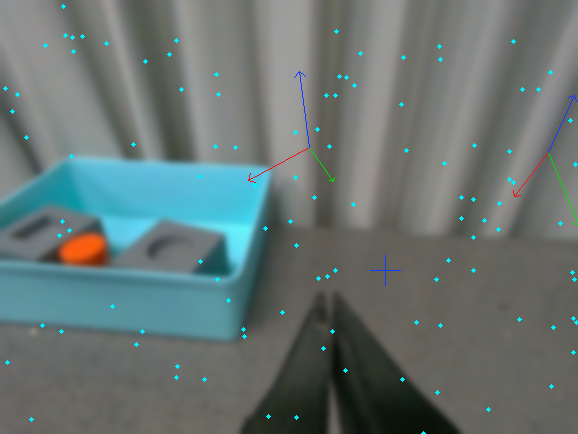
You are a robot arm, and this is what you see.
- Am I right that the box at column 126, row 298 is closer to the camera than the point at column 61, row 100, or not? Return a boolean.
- True
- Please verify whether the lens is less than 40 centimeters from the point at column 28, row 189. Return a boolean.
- False
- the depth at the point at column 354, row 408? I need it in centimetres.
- About 7.1 centimeters.
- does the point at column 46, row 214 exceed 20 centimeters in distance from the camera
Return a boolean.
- True
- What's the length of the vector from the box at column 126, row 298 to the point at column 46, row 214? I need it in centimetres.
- About 19.3 centimeters.
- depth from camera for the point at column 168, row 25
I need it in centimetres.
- About 46.7 centimeters.
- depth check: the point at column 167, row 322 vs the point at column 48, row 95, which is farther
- The point at column 48, row 95.
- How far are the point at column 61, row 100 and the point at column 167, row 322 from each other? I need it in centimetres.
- About 34.6 centimeters.
